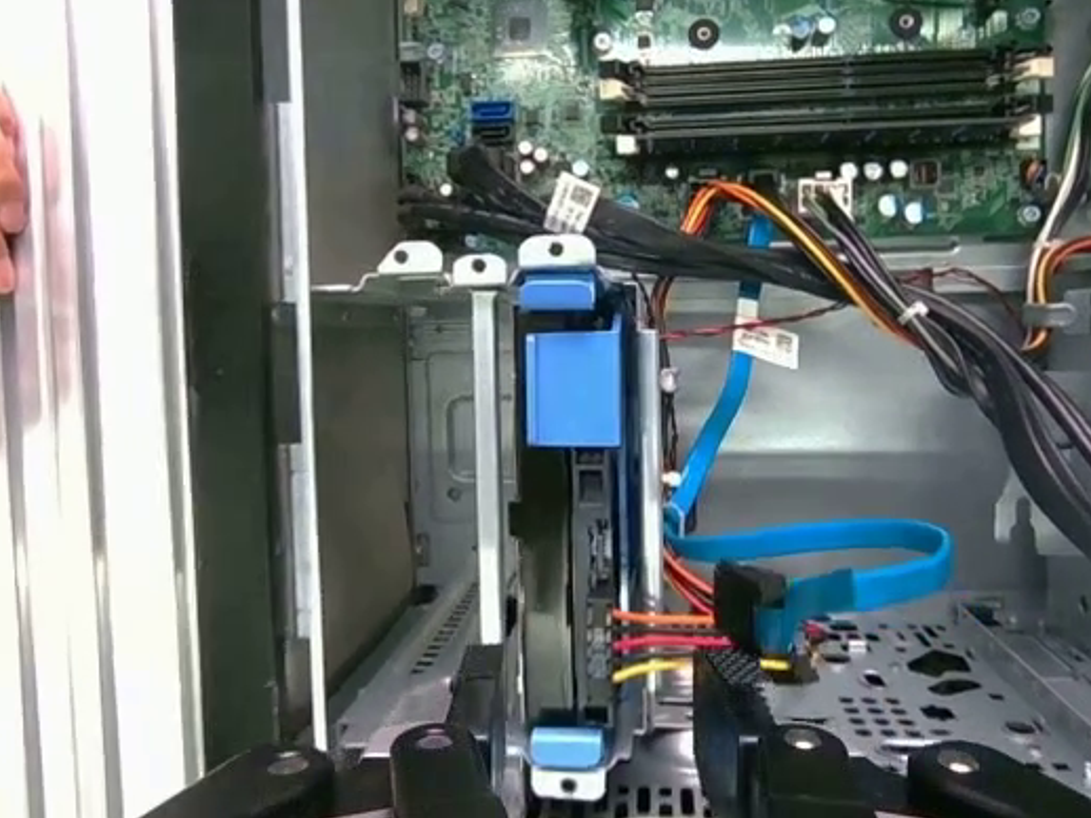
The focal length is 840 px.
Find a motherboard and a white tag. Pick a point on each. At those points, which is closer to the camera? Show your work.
Motherboard: pixel (649, 22), depth ≈ 32.3 cm
White tag: pixel (576, 197), depth ≈ 25.6 cm
Compare the depths: 25.6 < 32.3
Closer: white tag
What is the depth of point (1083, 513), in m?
0.209
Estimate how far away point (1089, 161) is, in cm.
30.4
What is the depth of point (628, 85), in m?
0.309
